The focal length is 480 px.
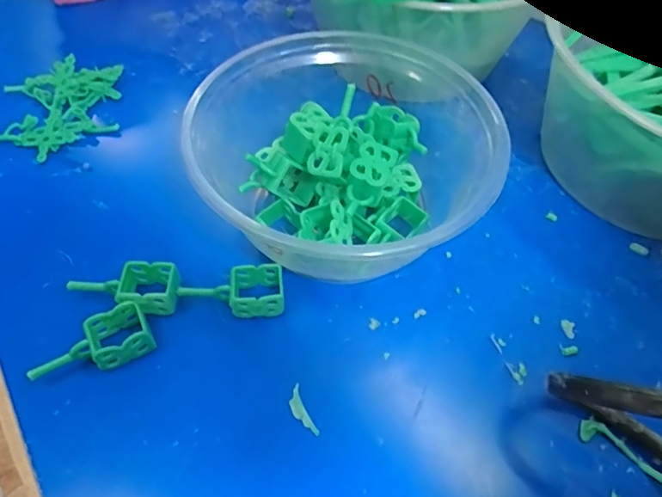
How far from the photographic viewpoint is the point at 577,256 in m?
0.243

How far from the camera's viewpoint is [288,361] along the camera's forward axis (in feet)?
0.680

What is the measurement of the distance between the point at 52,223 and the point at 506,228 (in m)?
0.232

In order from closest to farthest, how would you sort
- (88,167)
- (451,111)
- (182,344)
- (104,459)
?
1. (104,459)
2. (182,344)
3. (451,111)
4. (88,167)

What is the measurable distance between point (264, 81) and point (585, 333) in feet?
0.637

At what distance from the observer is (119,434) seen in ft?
0.619

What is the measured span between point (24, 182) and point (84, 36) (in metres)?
0.134

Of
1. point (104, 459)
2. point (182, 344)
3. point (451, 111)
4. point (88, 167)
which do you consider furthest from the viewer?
point (88, 167)

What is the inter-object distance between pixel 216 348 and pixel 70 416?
61 millimetres

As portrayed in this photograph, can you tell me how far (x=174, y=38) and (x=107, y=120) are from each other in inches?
3.77

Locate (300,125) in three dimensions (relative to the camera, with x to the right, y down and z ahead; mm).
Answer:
(-14, -57, 226)

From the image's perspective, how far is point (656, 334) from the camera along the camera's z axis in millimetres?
222

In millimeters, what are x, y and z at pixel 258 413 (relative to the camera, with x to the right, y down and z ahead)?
(-29, 67, 195)

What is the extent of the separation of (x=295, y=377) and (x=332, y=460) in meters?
0.036

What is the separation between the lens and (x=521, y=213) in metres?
0.259

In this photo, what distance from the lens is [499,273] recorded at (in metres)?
0.237

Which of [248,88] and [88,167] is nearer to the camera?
[248,88]

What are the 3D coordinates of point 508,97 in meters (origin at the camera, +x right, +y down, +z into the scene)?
(0.116, -0.099, 0.316)

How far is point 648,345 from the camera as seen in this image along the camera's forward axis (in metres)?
0.218

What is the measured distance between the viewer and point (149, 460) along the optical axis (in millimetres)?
183

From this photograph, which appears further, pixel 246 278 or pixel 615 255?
pixel 615 255

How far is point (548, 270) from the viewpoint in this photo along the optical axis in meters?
0.239

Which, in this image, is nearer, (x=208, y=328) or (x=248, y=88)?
(x=208, y=328)
